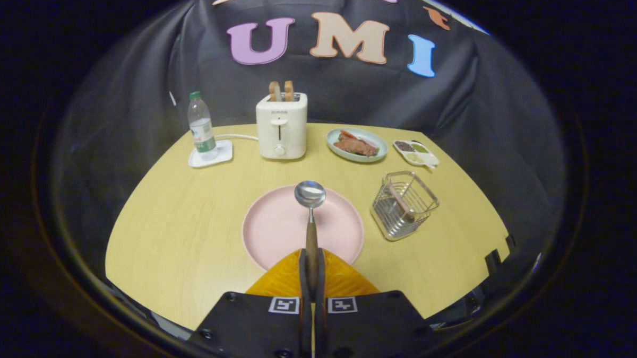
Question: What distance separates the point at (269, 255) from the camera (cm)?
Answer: Roughly 24 cm

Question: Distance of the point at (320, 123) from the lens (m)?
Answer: Roughly 0.72 m

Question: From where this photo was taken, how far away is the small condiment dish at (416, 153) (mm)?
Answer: Roughly 567 mm

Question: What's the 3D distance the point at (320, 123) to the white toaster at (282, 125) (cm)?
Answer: Roughly 37 cm

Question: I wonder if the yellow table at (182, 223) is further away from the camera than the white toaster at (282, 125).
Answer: No

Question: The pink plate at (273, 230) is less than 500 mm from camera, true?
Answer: Yes

